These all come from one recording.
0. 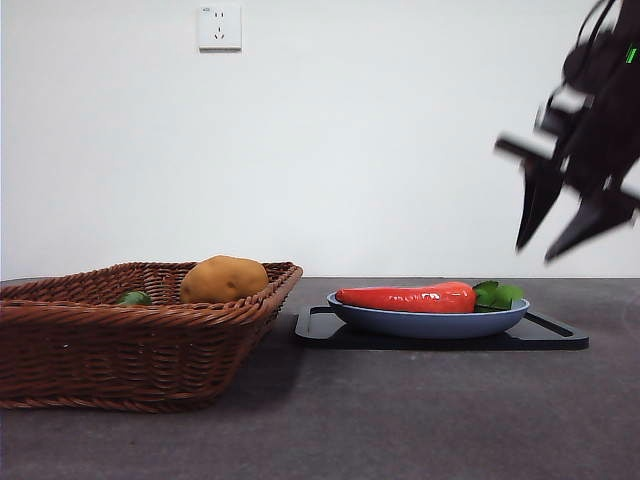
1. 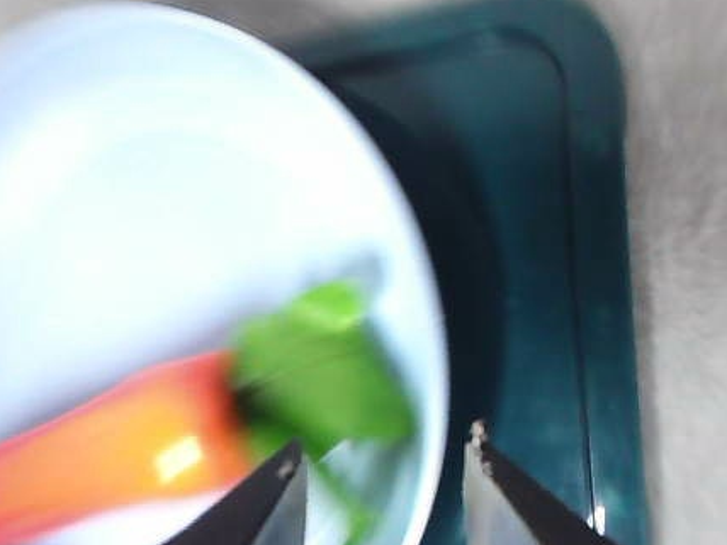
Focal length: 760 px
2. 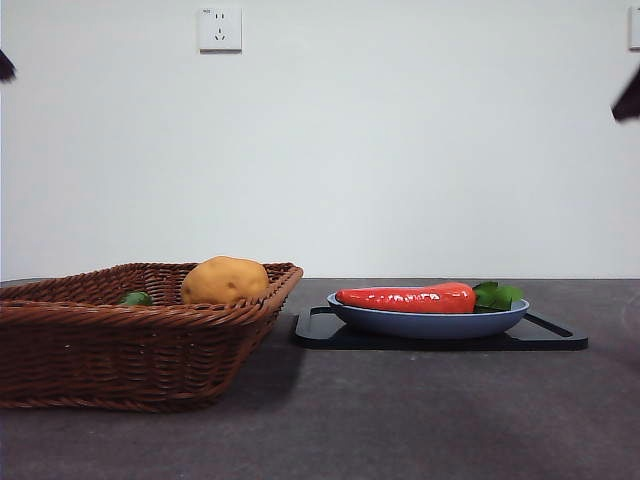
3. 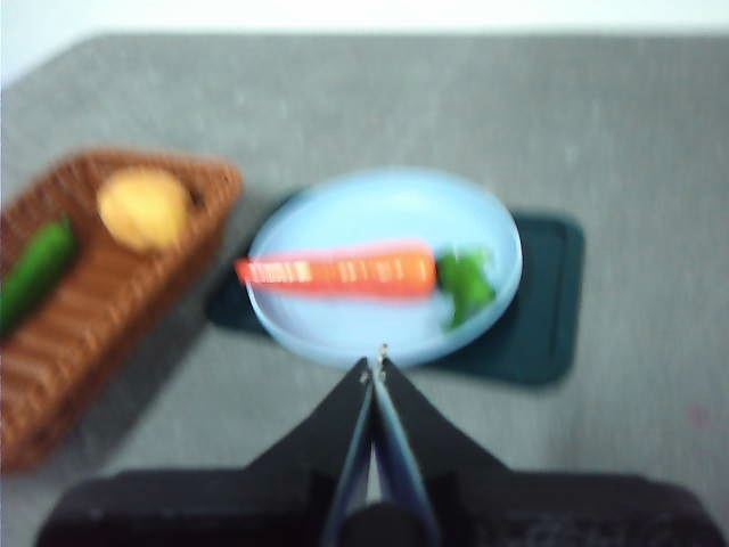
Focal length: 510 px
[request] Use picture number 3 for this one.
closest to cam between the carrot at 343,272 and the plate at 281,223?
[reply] carrot
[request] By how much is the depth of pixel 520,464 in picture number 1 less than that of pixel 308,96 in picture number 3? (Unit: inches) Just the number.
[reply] 17.7
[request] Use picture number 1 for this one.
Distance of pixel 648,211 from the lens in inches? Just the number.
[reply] 7.2
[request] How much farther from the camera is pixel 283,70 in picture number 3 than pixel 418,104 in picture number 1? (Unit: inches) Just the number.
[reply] 19.7
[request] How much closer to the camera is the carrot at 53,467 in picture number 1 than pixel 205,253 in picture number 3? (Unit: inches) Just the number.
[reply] 7.9
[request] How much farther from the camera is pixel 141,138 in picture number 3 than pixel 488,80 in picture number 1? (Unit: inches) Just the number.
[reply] 16.7
